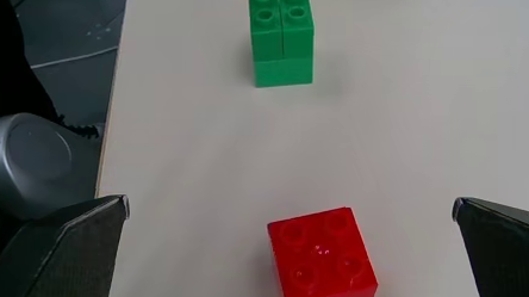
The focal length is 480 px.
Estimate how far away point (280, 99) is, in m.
0.244
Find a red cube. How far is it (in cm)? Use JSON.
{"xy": [324, 271], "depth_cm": 14.8}
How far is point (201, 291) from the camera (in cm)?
18.5
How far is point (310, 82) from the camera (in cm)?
24.7
